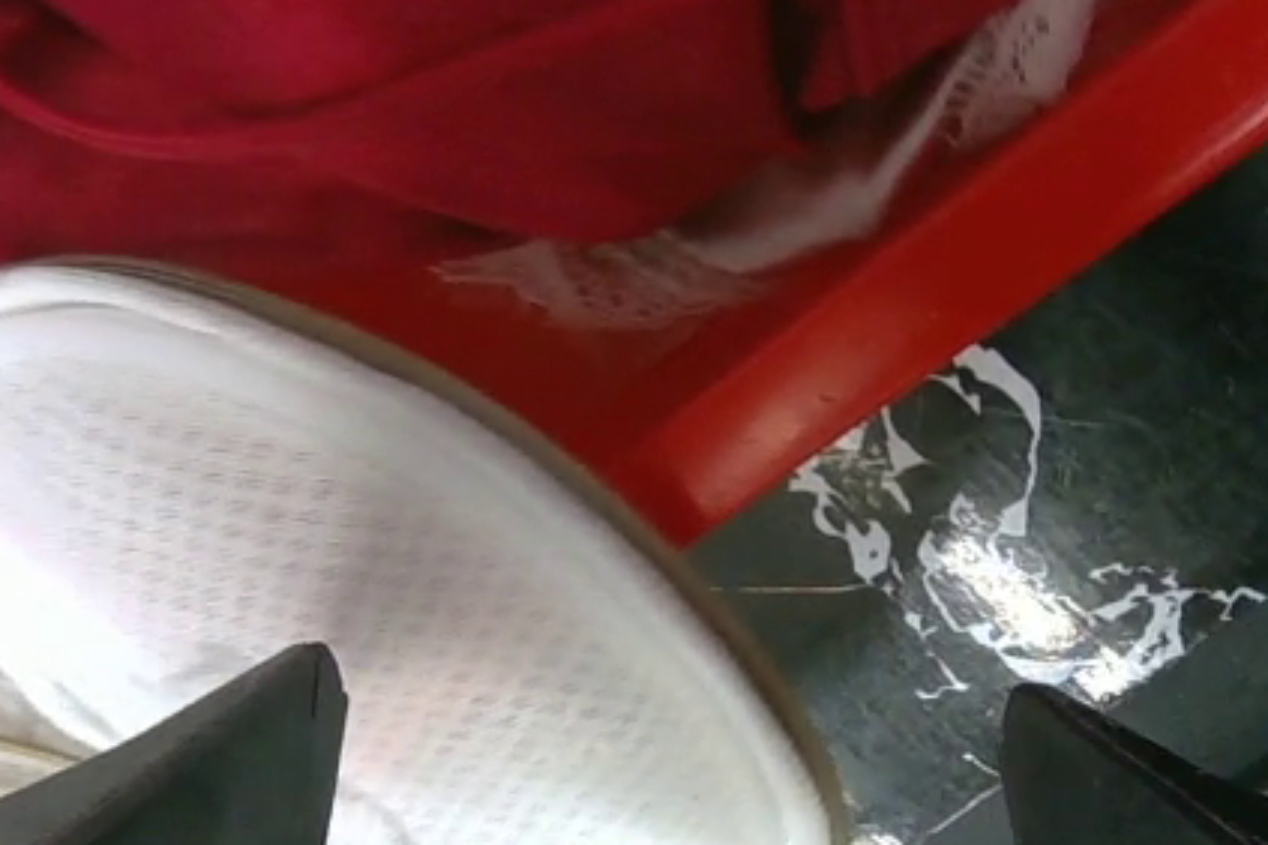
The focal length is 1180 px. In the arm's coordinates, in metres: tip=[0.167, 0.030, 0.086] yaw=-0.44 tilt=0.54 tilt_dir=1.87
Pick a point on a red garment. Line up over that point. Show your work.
Red garment: pixel (232, 52)
Where the gripper would land: (660, 714)
Gap right in the image ~ -0.038 m
Gap up in the image ~ 0.078 m
Image right, in the arm's axes = (cos(yaw), sin(yaw)) = (cos(-0.44), sin(-0.44)) = (0.905, -0.426)
Image up, in the arm's axes = (-sin(yaw), cos(yaw)) = (0.426, 0.905)
Move = gap right * image right + gap up * image up = -0.038 * (0.905, -0.426) + 0.078 * (0.426, 0.905) = (-0.001, 0.087) m
New position = tip + move = (0.167, 0.030) + (-0.001, 0.087) = (0.166, 0.117) m
Distance to move = sqrt((-0.001)**2 + 0.087**2) = 0.087 m
Lined up already (within 0.02 m)? 0.087 >= 0.02, so no
